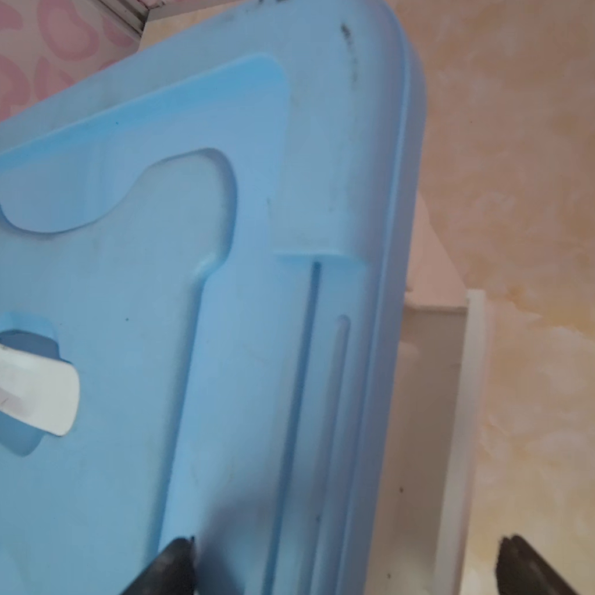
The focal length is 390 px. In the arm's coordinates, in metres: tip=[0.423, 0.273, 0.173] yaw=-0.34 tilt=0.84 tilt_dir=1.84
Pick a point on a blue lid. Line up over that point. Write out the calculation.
Blue lid: at (121, 258)
Going straight down, the gripper lands at: (340, 558)
Error right in the picture ≈ -0.073 m
Error up in the picture ≈ 0.080 m
Picture right, in the arm's axes = (cos(yaw), sin(yaw)) = (cos(-0.34), sin(-0.34)) = (0.943, -0.333)
Picture up, in the arm's axes = (-sin(yaw), cos(yaw)) = (0.333, 0.943)
Move = error right × picture right + error up × picture up = -0.073 × (0.943, -0.333) + 0.080 × (0.333, 0.943) = (-0.042, 0.100) m
Target = tip + move = (0.423, 0.273) + (-0.042, 0.100) = (0.381, 0.373) m
Distance to move = √((-0.042)² + 0.100²) = 0.108 m
Lined up already (within 0.02 m)? 0.108 ≥ 0.02, so no
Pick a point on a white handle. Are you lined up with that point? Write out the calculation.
White handle: at (25, 384)
Going straight down, the gripper lands at: (340, 558)
Error right in the picture ≈ -0.133 m
Error up in the picture ≈ 0.043 m
Picture right, in the arm's axes = (cos(yaw), sin(yaw)) = (cos(-0.34), sin(-0.34)) = (0.943, -0.333)
Picture up, in the arm's axes = (-sin(yaw), cos(yaw)) = (0.333, 0.943)
Move = error right × picture right + error up × picture up = -0.133 × (0.943, -0.333) + 0.043 × (0.333, 0.943) = (-0.111, 0.085) m
Target = tip + move = (0.423, 0.273) + (-0.111, 0.085) = (0.312, 0.358) m
Distance to move = √((-0.111)² + 0.085²) = 0.140 m
Lined up (within 0.02 m)? 0.140 ≥ 0.02, so no
